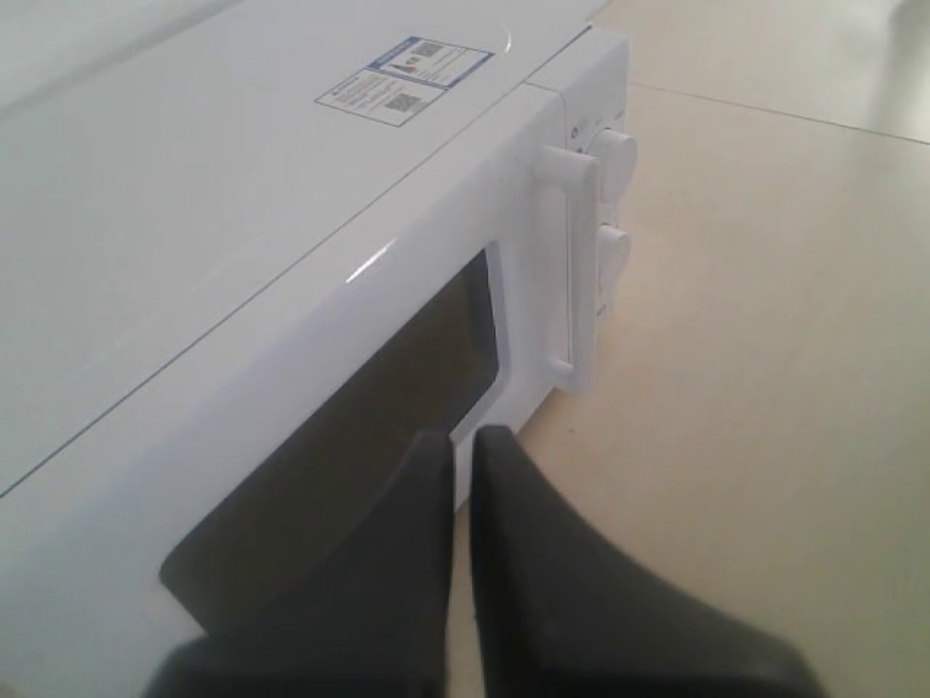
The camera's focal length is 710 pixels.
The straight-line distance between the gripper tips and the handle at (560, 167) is 29.2 centimetres.
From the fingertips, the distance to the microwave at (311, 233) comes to 22.7 centimetres.
